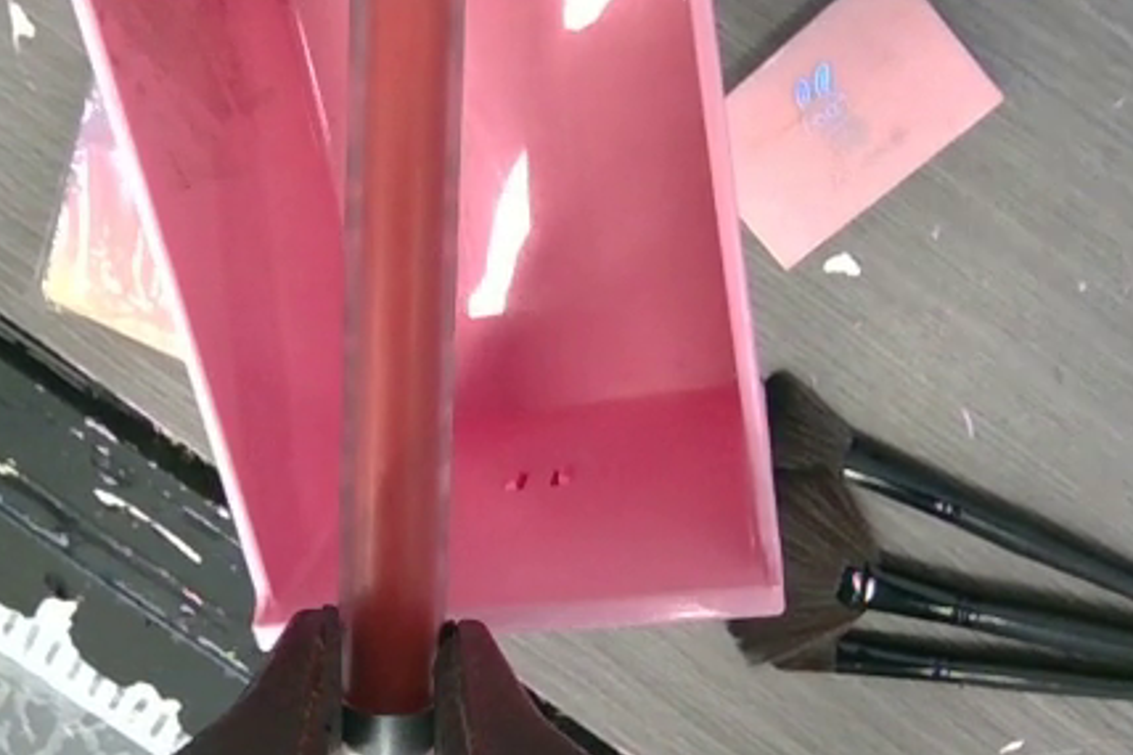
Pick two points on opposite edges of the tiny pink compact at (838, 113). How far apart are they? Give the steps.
Real size ~ 5.3 cm
Opposite edges: (780, 42), (896, 184)
Size in pixels = sqrt((896 - 780)**2 + (184 - 42)**2) = 183 px
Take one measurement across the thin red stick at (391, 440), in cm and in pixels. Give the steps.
Real size ~ 1.2 cm
Opposite edges: (343, 439), (451, 442)
Size in pixels = sqrt((451 - 343)**2 + (442 - 439)**2) = 108 px
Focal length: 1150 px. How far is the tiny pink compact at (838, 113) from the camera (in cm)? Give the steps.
Depth = focal length * real size / size in pixels = 1150 * 5.3 / 183 = 33.3 cm
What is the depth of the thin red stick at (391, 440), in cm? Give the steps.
Depth = focal length * real size / size in pixels = 1150 * 1.2 / 108 = 12.8 cm
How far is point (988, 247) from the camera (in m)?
0.338
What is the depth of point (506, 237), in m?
0.205
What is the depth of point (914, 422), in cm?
36.5
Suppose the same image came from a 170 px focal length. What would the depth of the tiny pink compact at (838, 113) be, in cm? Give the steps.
Depth = focal length * real size / size in pixels = 170 * 5.3 / 183 = 4.9 cm
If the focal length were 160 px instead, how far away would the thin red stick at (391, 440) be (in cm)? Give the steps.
Depth = focal length * real size / size in pixels = 160 * 1.2 / 108 = 1.8 cm
